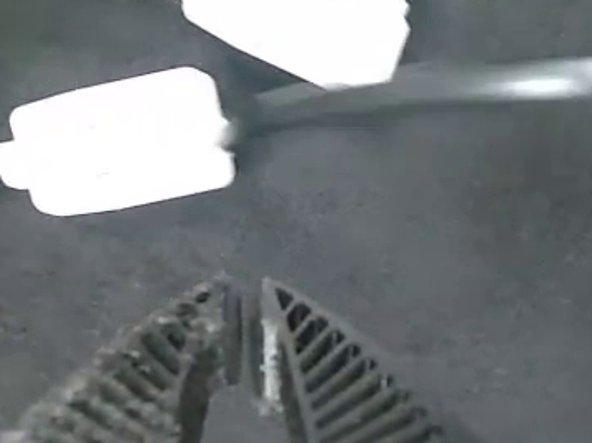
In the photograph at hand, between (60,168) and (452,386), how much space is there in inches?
5.00

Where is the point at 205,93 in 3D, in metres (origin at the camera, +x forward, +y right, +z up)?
(0.179, -0.022, 0.031)

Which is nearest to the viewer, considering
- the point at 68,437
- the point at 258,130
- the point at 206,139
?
the point at 68,437

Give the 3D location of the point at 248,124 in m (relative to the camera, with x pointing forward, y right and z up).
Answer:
(0.202, -0.013, 0.026)

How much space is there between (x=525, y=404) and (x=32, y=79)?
0.551 feet

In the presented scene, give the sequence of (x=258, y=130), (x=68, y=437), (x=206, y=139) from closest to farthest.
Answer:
(x=68, y=437) < (x=206, y=139) < (x=258, y=130)

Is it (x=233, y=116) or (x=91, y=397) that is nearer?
(x=91, y=397)

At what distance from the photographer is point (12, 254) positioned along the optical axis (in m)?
0.206

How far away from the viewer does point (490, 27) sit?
202mm

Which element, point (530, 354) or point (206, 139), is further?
point (530, 354)

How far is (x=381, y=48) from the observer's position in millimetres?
185

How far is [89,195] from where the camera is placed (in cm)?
18.6

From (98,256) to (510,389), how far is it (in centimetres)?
12.6

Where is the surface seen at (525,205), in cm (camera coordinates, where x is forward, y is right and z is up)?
(21.3, 6.5, 0.5)

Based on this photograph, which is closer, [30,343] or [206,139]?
[206,139]

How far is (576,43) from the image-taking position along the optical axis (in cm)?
20.5

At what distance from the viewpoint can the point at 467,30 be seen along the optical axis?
0.202 meters

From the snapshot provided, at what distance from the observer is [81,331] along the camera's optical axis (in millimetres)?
212

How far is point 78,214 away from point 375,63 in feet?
0.295

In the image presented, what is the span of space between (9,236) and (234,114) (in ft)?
0.231

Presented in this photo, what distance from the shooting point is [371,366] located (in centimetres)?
10.9

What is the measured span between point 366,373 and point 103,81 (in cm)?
12.5

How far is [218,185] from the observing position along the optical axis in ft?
0.630
